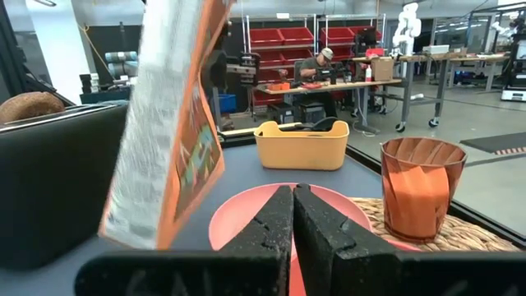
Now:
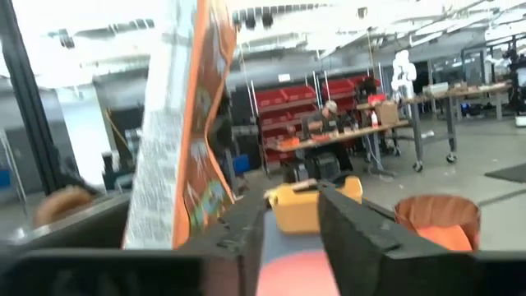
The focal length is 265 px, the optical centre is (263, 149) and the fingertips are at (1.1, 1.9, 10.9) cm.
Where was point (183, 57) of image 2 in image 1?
out of view
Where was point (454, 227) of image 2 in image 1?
[439, 168]
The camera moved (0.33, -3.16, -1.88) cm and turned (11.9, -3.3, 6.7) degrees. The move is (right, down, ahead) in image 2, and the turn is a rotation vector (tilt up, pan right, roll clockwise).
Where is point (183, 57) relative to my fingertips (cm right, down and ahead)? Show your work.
Same point in image 1: out of view, so can't triangulate
Estimated depth ≈ 19.7 cm
Right of the camera = (x - centre x) × depth / focal length = (183 - 263) × 19.7 / 265 = -5.9 cm
Down from the camera = (y - centre y) × depth / focal length = (57 - 149) × 19.7 / 265 = -6.8 cm
From the fingertips = (right, down, depth) - fingertips = (-5.9, -6.8, 19.7) - (1.1, 1.9, 10.9) = (-7.0, -8.7, 8.8) cm
Between the fingers? no
